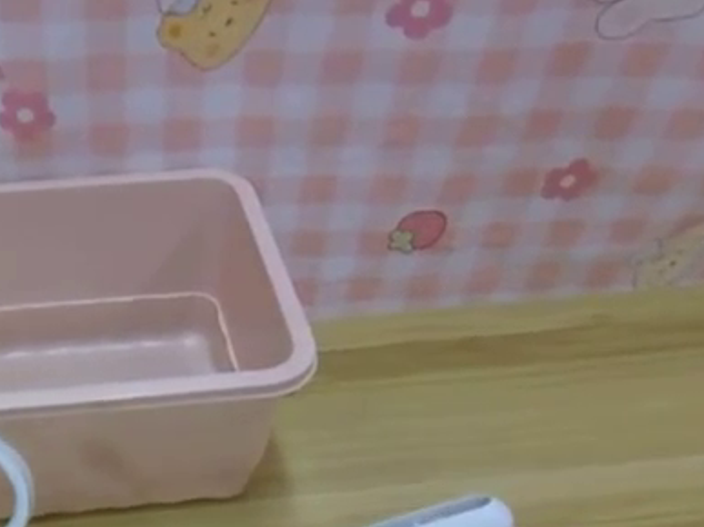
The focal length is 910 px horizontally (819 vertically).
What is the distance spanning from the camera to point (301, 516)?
1.805 ft

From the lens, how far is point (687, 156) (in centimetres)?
69.1

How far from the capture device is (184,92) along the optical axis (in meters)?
0.572

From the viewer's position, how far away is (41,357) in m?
0.635

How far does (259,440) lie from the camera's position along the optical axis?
514 millimetres

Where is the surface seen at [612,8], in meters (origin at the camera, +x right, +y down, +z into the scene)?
(0.143, -0.158, 0.611)

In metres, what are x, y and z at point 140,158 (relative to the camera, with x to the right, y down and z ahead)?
(-0.135, -0.076, 0.592)

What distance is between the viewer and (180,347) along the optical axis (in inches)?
26.10

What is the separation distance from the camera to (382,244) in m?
0.681

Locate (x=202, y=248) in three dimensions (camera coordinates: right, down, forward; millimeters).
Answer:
(-100, -12, 623)

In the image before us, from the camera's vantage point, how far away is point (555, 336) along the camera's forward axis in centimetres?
72.3

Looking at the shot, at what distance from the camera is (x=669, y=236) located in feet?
2.439
